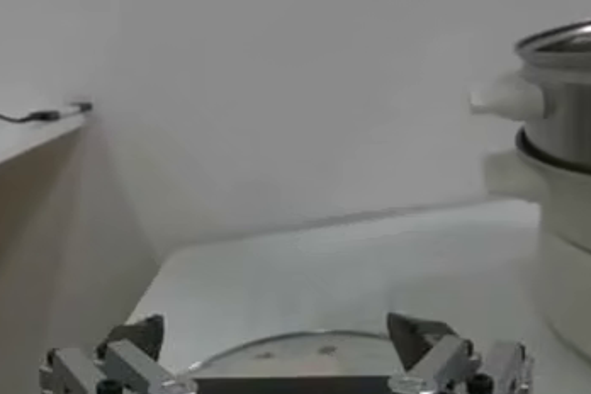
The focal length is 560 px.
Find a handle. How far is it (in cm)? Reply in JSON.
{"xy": [512, 97], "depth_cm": 37.6}
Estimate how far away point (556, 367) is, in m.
0.387
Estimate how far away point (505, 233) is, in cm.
61.8
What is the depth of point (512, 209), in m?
0.675
